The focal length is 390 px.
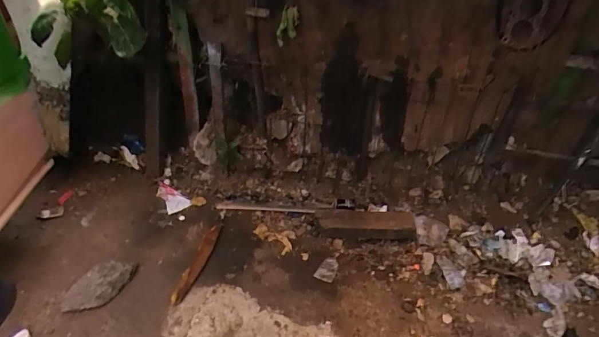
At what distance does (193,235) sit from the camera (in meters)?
1.74

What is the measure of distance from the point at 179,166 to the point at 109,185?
0.36 meters

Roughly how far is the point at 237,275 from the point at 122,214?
2.128 ft

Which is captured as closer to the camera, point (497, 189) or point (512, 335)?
point (512, 335)

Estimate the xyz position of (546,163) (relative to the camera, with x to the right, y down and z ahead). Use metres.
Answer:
(1.068, -0.024, 1.673)

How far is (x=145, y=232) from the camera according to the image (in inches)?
66.96

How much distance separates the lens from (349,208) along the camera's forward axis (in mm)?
1787

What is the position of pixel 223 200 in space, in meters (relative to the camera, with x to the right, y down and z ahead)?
(-0.359, 0.152, 1.814)

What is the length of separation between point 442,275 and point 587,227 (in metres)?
0.77

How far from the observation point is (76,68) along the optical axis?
2113 millimetres

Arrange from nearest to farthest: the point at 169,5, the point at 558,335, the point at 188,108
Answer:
the point at 558,335 < the point at 169,5 < the point at 188,108

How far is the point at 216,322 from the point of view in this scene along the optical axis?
4.694ft

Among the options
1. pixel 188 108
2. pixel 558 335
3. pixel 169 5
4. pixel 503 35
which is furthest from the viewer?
pixel 188 108

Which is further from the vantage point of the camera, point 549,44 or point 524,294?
point 524,294

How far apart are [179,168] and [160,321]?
0.84 metres

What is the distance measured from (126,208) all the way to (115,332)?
0.61 meters

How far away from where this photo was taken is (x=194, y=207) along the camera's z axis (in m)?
1.83

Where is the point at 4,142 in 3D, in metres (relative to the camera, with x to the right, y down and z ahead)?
(-0.962, -0.083, 1.260)

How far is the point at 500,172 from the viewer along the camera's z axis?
178.6cm

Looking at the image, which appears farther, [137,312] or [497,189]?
[497,189]

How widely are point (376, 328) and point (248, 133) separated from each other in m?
1.03

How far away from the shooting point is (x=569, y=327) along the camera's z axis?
58.42 inches

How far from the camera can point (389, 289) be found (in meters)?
1.58
